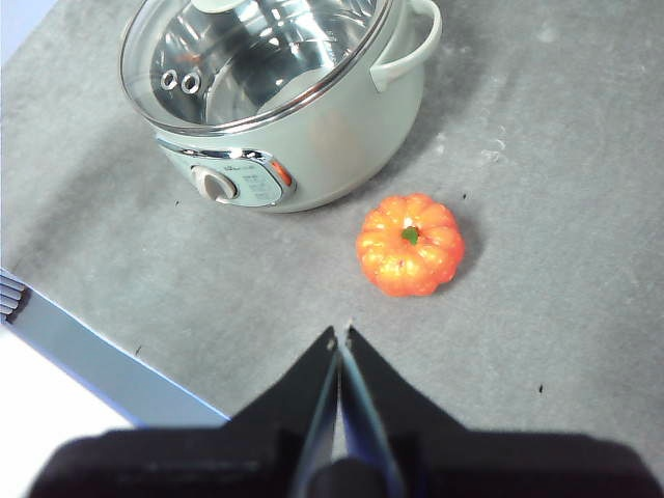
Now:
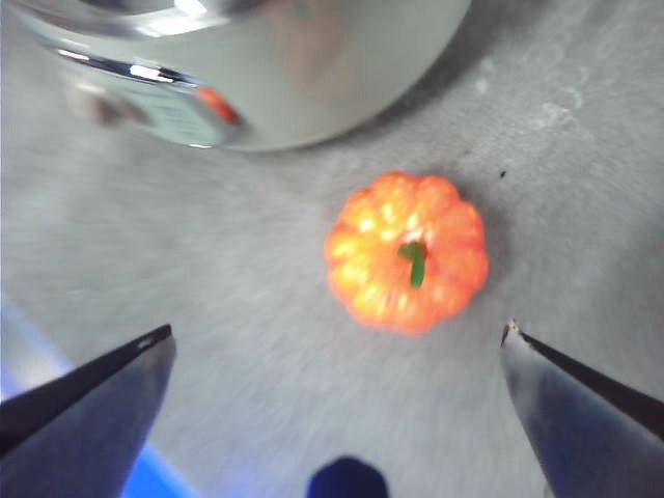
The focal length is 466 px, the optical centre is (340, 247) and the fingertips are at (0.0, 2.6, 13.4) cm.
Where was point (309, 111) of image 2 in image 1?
[332, 172]
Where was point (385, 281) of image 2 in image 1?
[396, 255]
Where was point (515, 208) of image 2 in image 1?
[476, 213]
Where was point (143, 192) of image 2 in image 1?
[226, 256]
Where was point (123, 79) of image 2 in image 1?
[224, 160]
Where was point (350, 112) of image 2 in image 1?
[358, 170]
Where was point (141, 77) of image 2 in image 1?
[234, 157]
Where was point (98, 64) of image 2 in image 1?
[208, 154]
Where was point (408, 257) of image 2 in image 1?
[408, 237]
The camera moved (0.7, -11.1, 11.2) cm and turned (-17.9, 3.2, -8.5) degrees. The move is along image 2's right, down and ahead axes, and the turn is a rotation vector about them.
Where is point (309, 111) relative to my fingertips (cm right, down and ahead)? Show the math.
In image 1: (332, 172)
Lens distortion: small
Corrected for the turn = (332, 172) rotated by (17.9, -3.2, 8.5) degrees = (328, 7)
Parallax in y = 7 - 111 = -104 px
Pixels from centre = 7 - 247 = -240 px
Depth = (focal length × move down - pixels from centre × move ahead) / parallax = (466 × (-11.1) - (-240) × 11.2) / (-104) = (-5172.6 - (-2688)) / (-104) = -2484.6 / (-104) = 23.9 cm
Right of the camera = (x - centre x) × depth / focal length = (309 - 340) × 23.9 / 466 = -1.6 cm
Down from the camera = (y - centre y) × depth / focal length = (111 - 247) × 23.9 / 466 = -7.0 cm
Offset = (right, down, depth) - fingertips = (-1.6, -7.0, 23.9) - (0.0, 2.6, 13.4) = (-1.6, -9.6, 10.5) cm
Between the fingers? no
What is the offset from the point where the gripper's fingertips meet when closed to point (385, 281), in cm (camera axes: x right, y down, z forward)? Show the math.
In image 1: (396, 255)
Lens distortion: small
Corrected for the turn = (396, 255) rotated by (17.9, -3.2, 8.5) degrees = (381, 113)
Parallax in y = 113 - 281 = -168 px
Pixels from centre = 113 - 247 = -134 px
Depth = (focal length × move down - pixels from centre × move ahead) / parallax = (466 × (-11.1) - (-134) × 11.2) / (-168) = (-5172.6 - (-1500.8)) / (-168) = -3671.8 / (-168) = 21.9 cm
Right of the camera = (x - centre x) × depth / focal length = (385 - 340) × 21.9 / 466 = 2.1 cm
Down from the camera = (y - centre y) × depth / focal length = (281 - 247) × 21.9 / 466 = 1.6 cm
Offset = (right, down, depth) - fingertips = (2.1, 1.6, 21.9) - (0.0, 2.6, 13.4) = (2.1, -1.0, 8.5) cm
Between the fingers? no
